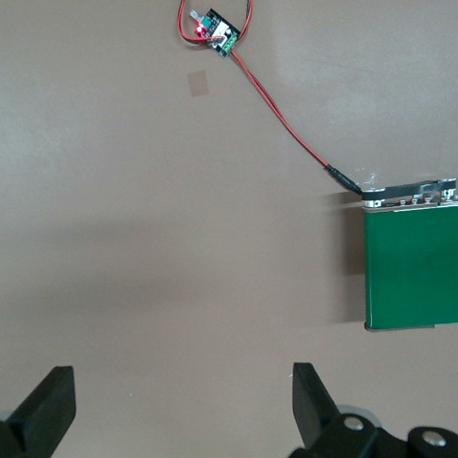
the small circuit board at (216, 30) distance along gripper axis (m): 0.316
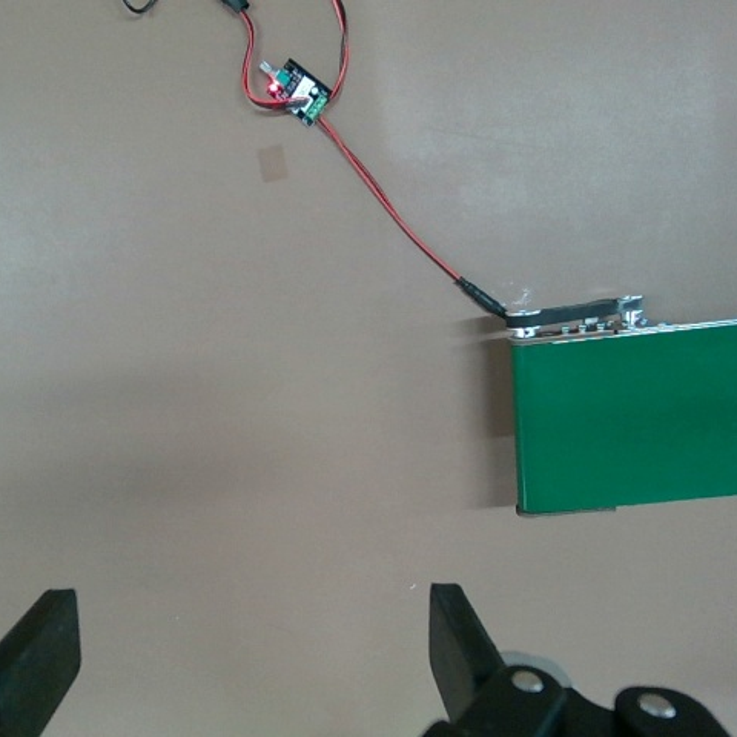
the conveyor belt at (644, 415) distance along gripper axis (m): 0.331
